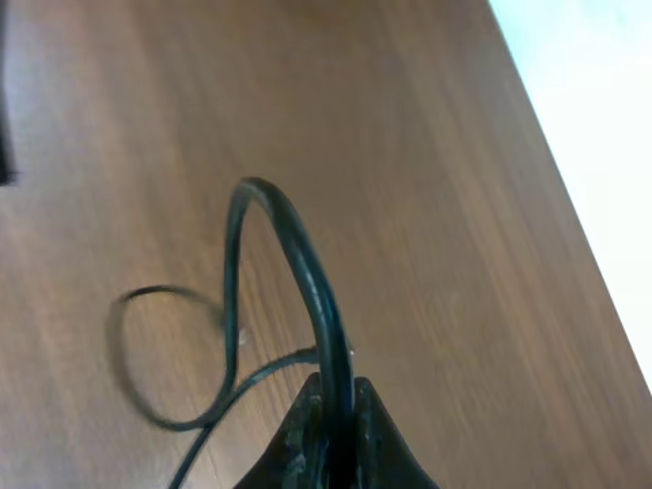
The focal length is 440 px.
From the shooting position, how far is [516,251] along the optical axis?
513 millimetres

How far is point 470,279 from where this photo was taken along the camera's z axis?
0.496 m

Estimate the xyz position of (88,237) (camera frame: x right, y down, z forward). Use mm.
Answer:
(-224, -7, 425)

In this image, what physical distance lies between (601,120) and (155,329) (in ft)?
1.672

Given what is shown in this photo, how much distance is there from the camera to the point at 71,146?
43.5 centimetres

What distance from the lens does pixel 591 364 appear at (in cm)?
50.9

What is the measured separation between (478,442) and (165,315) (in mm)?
352

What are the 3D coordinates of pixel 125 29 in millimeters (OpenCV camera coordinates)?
(-208, -224, 464)

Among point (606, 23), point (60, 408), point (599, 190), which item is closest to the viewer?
point (60, 408)

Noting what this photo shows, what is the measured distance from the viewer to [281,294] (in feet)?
1.484

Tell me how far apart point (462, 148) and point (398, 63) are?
128 mm

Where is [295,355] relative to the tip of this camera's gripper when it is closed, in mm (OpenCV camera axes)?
(-34, 77, 350)

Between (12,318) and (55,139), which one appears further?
(55,139)

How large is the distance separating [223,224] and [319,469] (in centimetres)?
40.6

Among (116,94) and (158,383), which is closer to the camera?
(158,383)

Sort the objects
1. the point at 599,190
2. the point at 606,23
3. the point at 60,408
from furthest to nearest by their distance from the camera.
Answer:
the point at 599,190
the point at 606,23
the point at 60,408

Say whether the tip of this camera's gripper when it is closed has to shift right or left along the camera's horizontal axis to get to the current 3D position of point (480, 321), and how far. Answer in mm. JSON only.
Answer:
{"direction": "right", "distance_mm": 170}

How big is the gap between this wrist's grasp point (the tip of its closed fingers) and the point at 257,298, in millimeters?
360

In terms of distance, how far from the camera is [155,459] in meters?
0.406

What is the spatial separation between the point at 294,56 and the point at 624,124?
14.20 inches

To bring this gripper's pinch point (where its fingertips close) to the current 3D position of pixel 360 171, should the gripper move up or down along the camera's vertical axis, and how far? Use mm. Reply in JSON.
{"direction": "up", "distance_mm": 115}

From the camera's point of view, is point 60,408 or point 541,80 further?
point 541,80

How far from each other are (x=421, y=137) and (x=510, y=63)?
0.170m

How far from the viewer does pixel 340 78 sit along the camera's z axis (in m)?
0.504

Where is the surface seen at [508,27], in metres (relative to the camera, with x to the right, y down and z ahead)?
(0.230, -0.273, 0.542)

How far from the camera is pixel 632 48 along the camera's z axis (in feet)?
1.341

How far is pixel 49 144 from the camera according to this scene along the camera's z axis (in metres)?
0.431
